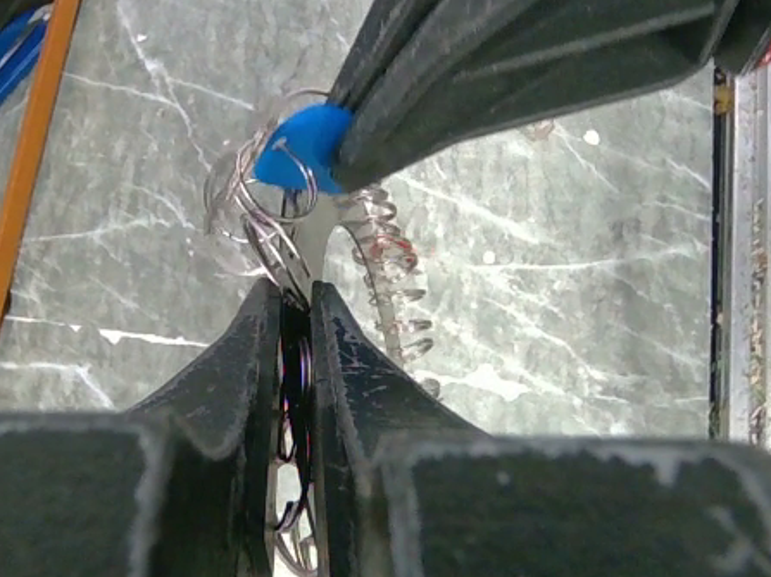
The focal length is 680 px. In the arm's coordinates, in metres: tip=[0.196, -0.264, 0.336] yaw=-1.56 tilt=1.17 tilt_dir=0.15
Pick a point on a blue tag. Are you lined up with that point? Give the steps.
Blue tag: at (313, 133)
Going straight down, the gripper lands at: (470, 369)
Error right in the image ≈ 0.006 m, ignoring height (the point only appears left of the landing spot because of the viewpoint)
Error up in the image ≈ 0.031 m
Image right, in the arm's axes = (cos(yaw), sin(yaw)) = (cos(-1.56), sin(-1.56)) = (0.011, -1.000)
Image up, in the arm's axes = (-sin(yaw), cos(yaw)) = (1.000, 0.011)
Move = error right · image right + error up · image up = 0.006 · (0.011, -1.000) + 0.031 · (1.000, 0.011) = (0.031, -0.006) m
New position = tip + move = (0.196, -0.264) + (0.031, -0.006) = (0.227, -0.270) m
Distance to move = √(0.031² + (-0.006)²) = 0.032 m
Lined up (within 0.02 m)? 0.032 ≥ 0.02, so no
